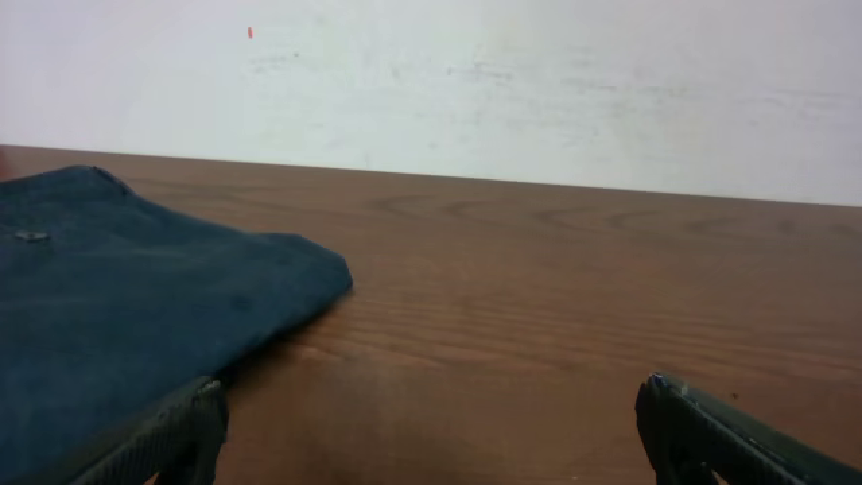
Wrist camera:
Camera view: the small button left or right of the gripper?
Left

What distance along the pointing axis separates the jaws from the small button? [centimeters]
Approximately 19.1 centimetres

